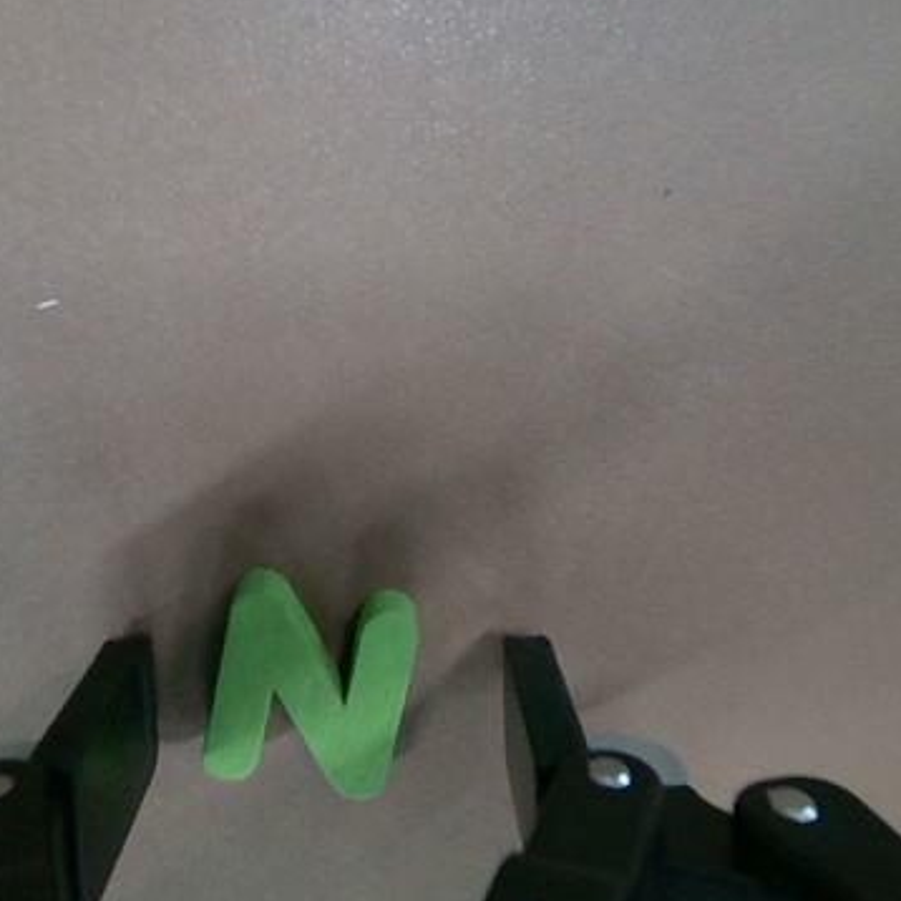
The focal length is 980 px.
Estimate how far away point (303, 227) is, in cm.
14.9
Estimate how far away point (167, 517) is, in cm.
15.3
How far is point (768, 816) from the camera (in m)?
0.102
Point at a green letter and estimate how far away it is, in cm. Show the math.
Location: (275, 655)
Edges: (221, 669), (404, 702)
Apparent size = √((404 - 221)² + (702 - 669)²) = 186 px
Actual size ≈ 2.9 cm
Distance from the camera = focal length · actual size / apparent size = 980 · 2.9 / 186 = 15.3 cm
